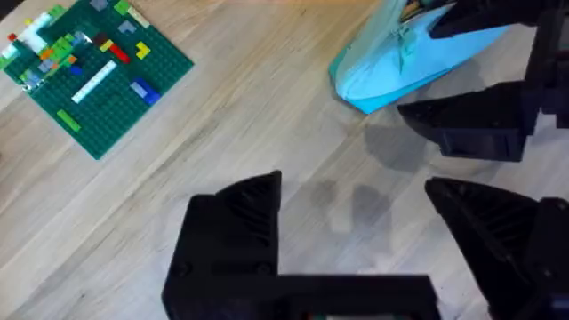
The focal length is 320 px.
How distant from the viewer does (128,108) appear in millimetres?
383

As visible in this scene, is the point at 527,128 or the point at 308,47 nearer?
the point at 527,128

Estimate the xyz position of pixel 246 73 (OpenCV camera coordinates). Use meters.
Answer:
(-0.043, -0.110, 0.397)

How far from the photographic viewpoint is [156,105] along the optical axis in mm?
389

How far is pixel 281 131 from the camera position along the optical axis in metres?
0.39

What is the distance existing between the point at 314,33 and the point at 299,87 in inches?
2.93

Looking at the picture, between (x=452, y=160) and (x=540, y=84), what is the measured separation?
0.639 feet

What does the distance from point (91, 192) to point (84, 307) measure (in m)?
0.12

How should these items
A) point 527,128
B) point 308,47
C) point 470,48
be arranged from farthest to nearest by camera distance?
1. point 308,47
2. point 470,48
3. point 527,128

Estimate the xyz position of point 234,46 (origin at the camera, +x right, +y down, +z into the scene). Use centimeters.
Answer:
(-5.9, -14.5, 40.2)

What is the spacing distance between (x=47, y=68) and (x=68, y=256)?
0.21 metres

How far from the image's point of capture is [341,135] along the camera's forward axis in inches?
15.27

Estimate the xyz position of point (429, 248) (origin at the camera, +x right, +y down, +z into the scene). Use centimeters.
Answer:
(16.8, 9.7, 36.9)

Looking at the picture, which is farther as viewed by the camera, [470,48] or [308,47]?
[308,47]

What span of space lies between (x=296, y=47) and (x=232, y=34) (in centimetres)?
8.2

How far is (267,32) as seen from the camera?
0.41 metres

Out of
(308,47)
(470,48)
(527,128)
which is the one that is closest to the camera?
(527,128)

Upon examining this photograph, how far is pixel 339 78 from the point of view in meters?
0.36

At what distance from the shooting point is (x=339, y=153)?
384mm

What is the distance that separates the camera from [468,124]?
8.98 inches

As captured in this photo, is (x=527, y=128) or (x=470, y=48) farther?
(x=470, y=48)

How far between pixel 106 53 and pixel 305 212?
0.30 metres

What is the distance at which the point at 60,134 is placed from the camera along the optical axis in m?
0.38
